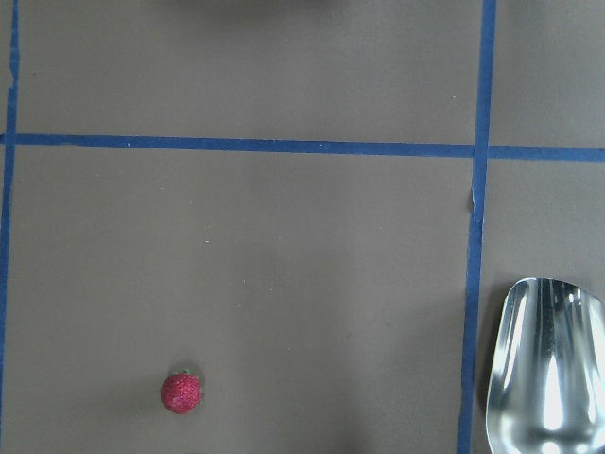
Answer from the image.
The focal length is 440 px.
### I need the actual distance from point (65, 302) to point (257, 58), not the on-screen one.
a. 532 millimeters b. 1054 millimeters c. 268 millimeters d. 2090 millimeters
c

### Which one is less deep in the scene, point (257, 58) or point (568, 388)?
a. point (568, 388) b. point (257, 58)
a

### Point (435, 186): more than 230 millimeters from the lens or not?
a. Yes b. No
a

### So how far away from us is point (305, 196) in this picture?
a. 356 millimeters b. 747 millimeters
a

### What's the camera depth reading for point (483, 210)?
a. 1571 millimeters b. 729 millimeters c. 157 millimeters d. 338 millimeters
d

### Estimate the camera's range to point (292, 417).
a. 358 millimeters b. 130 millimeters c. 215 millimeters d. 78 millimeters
a

